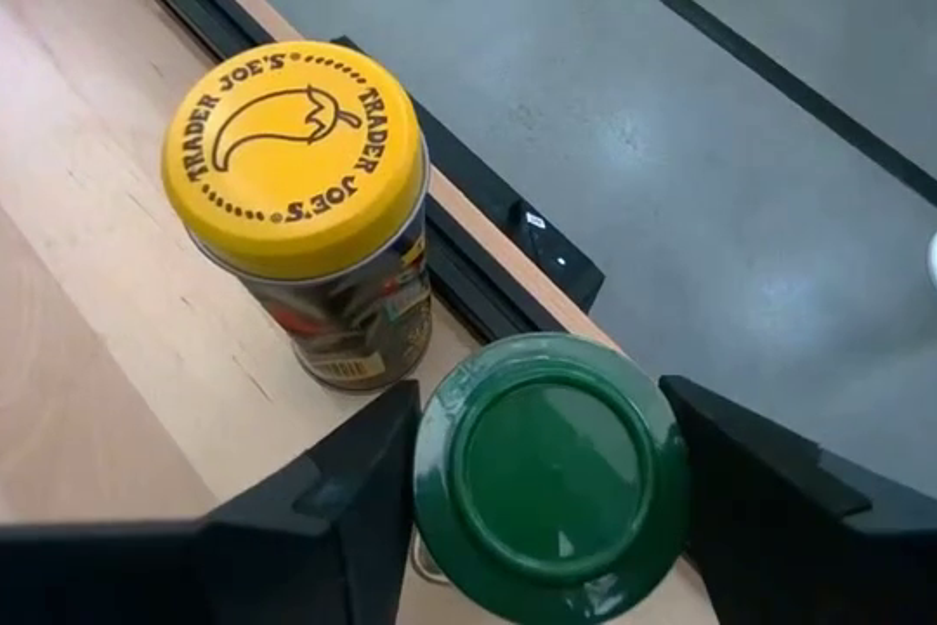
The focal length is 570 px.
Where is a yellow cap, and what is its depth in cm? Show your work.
Pixel: (295, 146)
Endpoints: (191, 229), (401, 88)
Size in the image = sqrt((401 - 191)^2 + (229 - 88)^2) = 253 px
True size ≈ 4.7 cm
Distance = focal length * true size / size in the image = 570 * 4.7 / 253 = 10.6 cm
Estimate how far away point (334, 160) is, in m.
0.103
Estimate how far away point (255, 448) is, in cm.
18.9
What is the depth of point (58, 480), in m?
0.180
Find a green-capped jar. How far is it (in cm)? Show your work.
Pixel: (549, 471)
Endpoints: (415, 479), (688, 479)
Size in the image = 688 - 415 = 273 px
True size ≈ 4.3 cm
Distance = focal length * true size / size in the image = 570 * 4.3 / 273 = 9.0 cm
